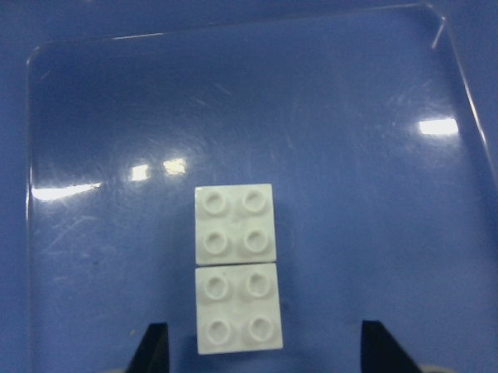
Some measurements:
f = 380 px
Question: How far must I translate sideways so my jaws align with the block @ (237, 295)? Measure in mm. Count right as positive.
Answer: -11

